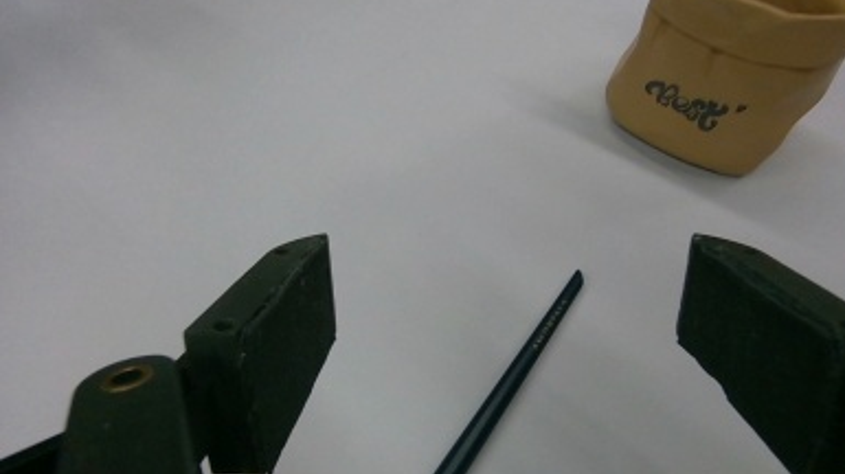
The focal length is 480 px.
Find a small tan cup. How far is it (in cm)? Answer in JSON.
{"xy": [725, 71], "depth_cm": 17.3}
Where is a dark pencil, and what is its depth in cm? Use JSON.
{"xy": [457, 461], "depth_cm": 14.7}
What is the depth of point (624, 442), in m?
0.149
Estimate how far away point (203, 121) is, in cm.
24.9
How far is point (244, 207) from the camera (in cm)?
21.3
